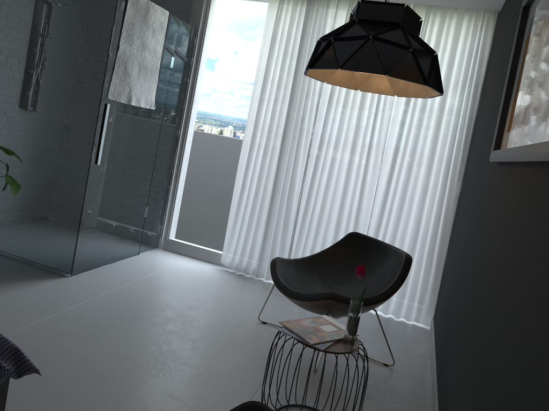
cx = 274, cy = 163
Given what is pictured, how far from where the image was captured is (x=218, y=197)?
174 inches

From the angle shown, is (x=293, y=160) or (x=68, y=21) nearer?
(x=68, y=21)

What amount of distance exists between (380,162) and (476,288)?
1.95 m

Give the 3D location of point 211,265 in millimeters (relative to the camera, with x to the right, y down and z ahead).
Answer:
(-572, 931, 4297)

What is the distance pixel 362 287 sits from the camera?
316 centimetres

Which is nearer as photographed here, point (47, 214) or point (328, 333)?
point (328, 333)

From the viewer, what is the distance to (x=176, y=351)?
2.61m

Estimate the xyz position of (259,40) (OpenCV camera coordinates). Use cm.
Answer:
(-13, -111, 429)

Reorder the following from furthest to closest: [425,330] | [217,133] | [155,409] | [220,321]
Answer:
[217,133], [425,330], [220,321], [155,409]

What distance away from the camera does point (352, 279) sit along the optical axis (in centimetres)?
326

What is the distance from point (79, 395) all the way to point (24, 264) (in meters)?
1.74

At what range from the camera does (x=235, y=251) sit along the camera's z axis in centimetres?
421

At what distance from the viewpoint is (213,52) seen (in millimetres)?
4433

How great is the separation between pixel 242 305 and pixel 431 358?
4.39ft

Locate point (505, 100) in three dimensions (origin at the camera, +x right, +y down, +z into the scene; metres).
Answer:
(1.00, -0.27, 2.05)

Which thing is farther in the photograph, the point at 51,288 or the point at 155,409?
the point at 51,288

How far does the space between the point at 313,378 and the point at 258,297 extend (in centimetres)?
115

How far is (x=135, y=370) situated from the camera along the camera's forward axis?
2.35m

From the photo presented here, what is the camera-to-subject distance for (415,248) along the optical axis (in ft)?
12.3

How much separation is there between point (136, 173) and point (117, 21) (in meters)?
1.24

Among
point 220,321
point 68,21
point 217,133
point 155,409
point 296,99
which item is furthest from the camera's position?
point 217,133

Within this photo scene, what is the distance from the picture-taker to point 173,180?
4.49m

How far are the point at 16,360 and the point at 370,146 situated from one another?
9.66 feet
